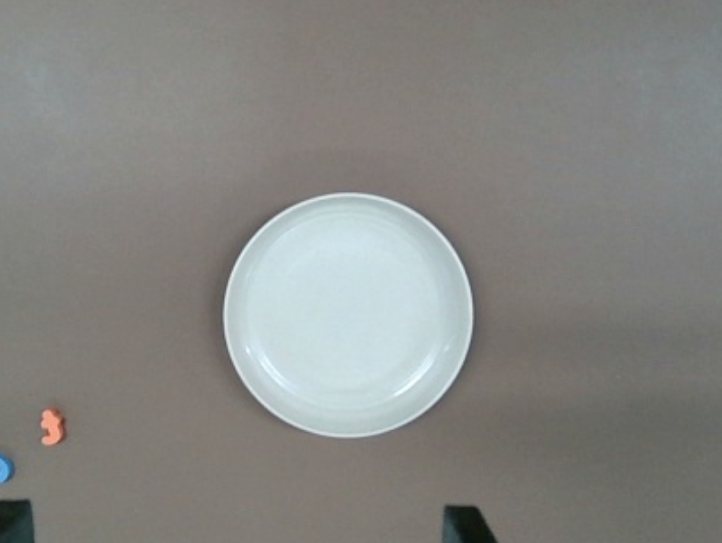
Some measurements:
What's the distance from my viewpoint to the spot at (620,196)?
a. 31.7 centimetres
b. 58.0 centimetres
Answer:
b
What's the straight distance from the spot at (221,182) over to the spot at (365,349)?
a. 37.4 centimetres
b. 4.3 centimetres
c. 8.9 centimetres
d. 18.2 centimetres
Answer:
d
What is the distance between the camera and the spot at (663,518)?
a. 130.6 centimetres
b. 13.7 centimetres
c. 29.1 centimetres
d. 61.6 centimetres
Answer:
d
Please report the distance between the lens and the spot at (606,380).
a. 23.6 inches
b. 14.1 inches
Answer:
a
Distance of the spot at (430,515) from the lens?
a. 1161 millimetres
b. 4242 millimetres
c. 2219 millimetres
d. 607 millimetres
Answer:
d
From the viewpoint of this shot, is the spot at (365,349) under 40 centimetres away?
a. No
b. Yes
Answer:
a
